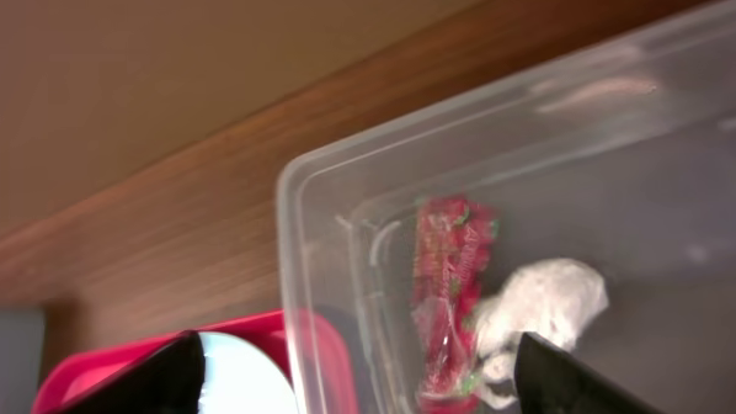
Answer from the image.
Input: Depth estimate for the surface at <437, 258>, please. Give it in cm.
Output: Approximately 27.4 centimeters.
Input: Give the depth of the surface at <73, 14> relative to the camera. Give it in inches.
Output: The camera is 10.3 inches from the surface at <73, 14>.
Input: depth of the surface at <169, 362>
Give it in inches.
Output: Depth: 2.9 inches.
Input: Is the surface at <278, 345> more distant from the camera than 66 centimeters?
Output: Nope
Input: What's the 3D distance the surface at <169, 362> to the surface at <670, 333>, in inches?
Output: Close to 10.5 inches.
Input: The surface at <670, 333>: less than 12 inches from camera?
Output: Yep
